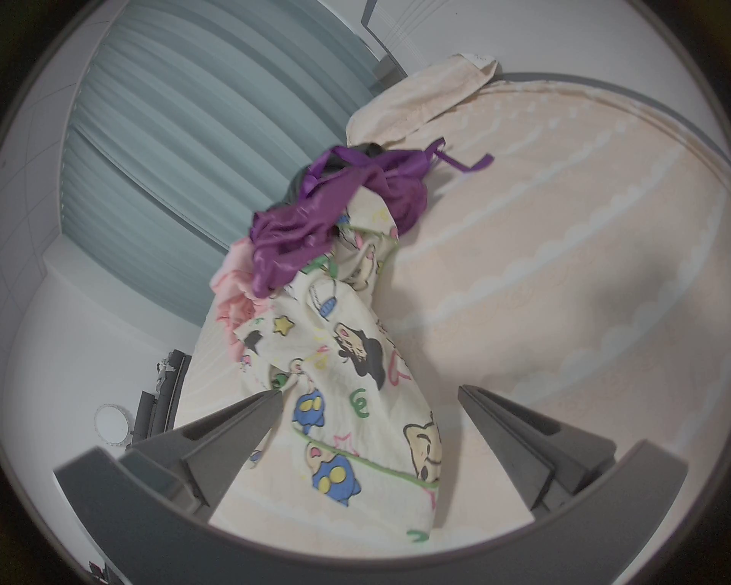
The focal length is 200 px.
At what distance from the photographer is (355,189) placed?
169 mm

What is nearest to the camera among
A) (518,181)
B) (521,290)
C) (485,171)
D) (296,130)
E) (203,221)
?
(521,290)

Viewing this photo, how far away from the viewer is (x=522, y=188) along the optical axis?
14.5 centimetres

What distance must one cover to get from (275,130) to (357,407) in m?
1.448

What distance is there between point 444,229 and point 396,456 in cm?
19.8

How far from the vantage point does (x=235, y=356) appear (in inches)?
10.62

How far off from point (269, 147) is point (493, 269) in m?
1.439

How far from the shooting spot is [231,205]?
1225 mm

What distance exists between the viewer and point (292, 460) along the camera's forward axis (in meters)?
0.152

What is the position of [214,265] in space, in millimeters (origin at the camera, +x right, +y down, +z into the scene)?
(-1406, -257, 1569)

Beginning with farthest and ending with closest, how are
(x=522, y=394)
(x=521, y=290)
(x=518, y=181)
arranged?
(x=518, y=181), (x=521, y=290), (x=522, y=394)

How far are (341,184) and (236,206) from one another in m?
1.520

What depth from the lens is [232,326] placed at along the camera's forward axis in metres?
0.256

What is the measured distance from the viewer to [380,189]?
18.2 cm

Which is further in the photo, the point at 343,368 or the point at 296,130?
the point at 296,130

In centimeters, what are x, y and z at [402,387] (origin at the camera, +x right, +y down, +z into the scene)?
(2.4, 5.9, 11.5)

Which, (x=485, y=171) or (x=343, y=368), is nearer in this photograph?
(x=343, y=368)

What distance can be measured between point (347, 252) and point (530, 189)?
0.190m

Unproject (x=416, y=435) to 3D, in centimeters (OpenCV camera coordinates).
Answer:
(3.0, 8.4, 9.9)

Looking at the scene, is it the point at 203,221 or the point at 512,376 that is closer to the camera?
the point at 512,376

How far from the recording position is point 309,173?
238mm

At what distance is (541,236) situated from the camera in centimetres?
11.7

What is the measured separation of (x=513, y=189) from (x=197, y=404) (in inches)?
36.41
